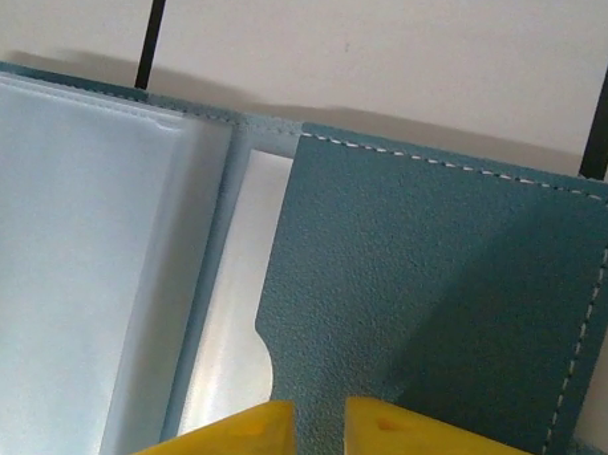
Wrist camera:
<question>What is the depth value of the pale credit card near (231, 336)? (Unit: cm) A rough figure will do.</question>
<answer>About 11 centimetres from the camera.</answer>
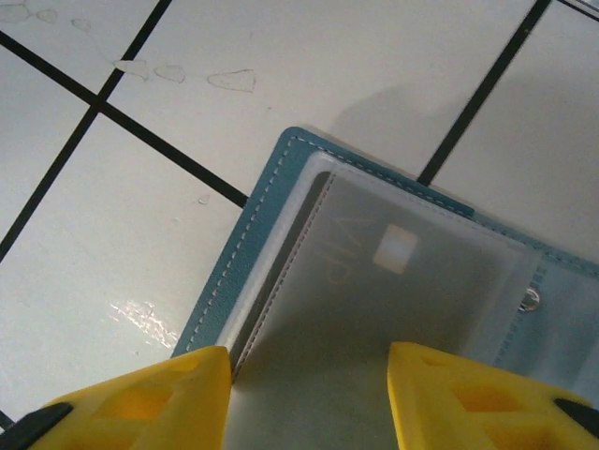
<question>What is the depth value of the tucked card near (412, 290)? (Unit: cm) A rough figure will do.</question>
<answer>About 10 centimetres from the camera.</answer>
